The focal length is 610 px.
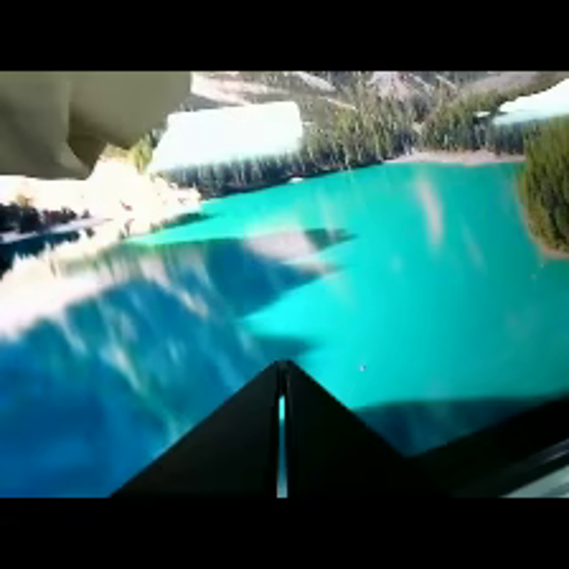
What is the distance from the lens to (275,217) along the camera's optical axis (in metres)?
0.535

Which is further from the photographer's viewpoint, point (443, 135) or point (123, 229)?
point (443, 135)

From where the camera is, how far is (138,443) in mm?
471

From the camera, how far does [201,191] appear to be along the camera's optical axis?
0.518 meters

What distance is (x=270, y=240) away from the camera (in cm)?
53.0

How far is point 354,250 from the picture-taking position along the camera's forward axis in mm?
555

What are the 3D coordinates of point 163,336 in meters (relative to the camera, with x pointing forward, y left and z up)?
(0.490, 0.082, -0.034)

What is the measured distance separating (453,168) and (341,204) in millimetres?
136

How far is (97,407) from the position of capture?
0.466 metres

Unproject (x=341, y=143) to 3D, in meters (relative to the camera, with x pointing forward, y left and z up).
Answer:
(0.572, -0.071, 0.141)

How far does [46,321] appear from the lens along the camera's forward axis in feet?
1.521

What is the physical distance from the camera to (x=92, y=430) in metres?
0.461

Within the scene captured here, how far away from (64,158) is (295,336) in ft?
0.768

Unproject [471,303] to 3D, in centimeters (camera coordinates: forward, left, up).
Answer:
(58.8, -19.8, -0.9)

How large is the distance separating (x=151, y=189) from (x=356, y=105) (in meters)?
0.221

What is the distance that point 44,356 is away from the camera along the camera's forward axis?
46.0cm

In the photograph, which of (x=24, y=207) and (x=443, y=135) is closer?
(x=24, y=207)

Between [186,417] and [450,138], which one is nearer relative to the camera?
[186,417]

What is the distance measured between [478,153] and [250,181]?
255 mm

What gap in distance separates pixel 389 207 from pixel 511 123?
191mm

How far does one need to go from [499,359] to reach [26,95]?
0.468 m
